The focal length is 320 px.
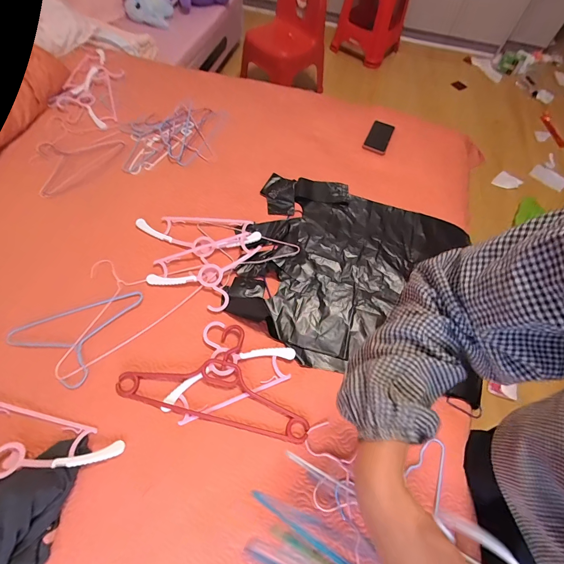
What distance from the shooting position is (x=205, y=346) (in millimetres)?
697

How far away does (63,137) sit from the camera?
1.017m

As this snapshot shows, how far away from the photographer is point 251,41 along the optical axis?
2.080m

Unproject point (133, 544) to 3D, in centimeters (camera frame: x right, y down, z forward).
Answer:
(-24.7, 43.5, 52.6)

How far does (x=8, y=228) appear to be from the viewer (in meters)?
0.810

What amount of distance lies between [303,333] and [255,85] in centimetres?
105.2

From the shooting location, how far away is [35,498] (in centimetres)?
51.1

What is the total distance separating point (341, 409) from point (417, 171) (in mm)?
978

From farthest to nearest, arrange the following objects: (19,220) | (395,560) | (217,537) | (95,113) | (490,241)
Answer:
(95,113), (19,220), (217,537), (490,241), (395,560)

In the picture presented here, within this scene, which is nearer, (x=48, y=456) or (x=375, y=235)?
(x=48, y=456)

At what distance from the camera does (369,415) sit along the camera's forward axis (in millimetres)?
285

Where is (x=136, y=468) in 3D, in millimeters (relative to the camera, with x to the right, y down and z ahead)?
(-265, 339, 577)

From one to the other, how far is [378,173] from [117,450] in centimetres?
102.0

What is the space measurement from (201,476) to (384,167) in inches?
38.59

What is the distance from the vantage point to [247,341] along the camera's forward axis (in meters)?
0.702

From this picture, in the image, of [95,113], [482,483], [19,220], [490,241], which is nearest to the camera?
[490,241]

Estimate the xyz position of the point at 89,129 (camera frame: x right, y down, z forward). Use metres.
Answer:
(-0.638, -0.505, 1.052)

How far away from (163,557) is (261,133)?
1109 millimetres

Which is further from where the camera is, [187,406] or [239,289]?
[239,289]

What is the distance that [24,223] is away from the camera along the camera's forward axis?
82.3 centimetres

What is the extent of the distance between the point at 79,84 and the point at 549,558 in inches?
68.67

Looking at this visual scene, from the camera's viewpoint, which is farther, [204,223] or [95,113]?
[95,113]

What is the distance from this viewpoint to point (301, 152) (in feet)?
3.355
